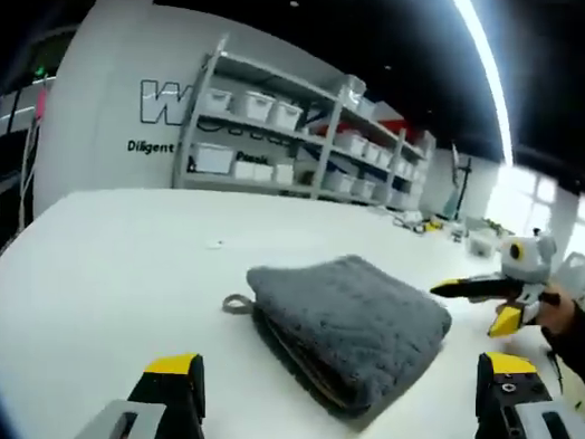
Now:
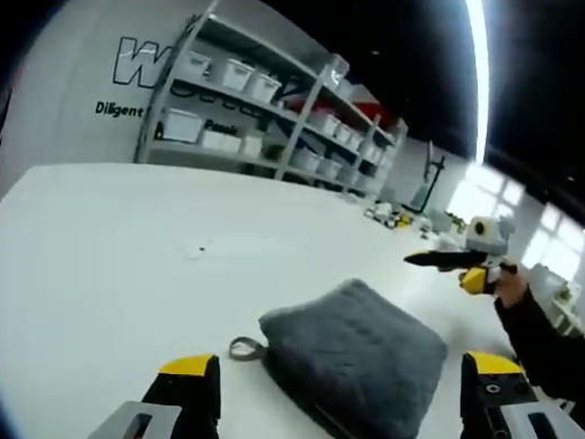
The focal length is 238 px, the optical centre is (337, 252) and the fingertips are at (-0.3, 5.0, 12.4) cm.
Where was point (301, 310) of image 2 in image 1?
[288, 272]
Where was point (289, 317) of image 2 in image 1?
[275, 276]
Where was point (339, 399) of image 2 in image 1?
[320, 350]
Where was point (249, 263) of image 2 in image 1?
[261, 253]
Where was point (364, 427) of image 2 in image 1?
[341, 375]
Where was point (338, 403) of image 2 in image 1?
[319, 354]
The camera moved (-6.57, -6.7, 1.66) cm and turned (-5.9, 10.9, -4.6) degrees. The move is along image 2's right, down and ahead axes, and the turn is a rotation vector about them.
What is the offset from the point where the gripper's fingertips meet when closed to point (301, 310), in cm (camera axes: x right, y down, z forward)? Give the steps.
Same point in image 1: (288, 272)
Lens distortion: small
Corrected for the turn = (288, 272) rotated by (5.9, -10.9, 4.6) degrees = (238, 242)
Shift in y = 242 - 310 = -68 px
Pixels from centre = 242 - 252 = -10 px
Depth = (focal length × move down - pixels from centre × move ahead) / shift = (238 × (-6.7) - (-10) × 1.66) / (-68) = (-1594.6 - (-16.6)) / (-68) = -1578 / (-68) = 23.2 cm
Right of the camera = (x - centre x) × depth / focal length = (301 - 337) × 23.2 / 238 = -3.5 cm
Down from the camera = (y - centre y) × depth / focal length = (310 - 252) × 23.2 / 238 = 5.7 cm
Offset = (right, down, depth) - fingertips = (-3.5, 5.7, 23.2) - (-0.3, 5.0, 12.4) = (-3.2, 0.7, 10.8) cm
Between the fingers? no
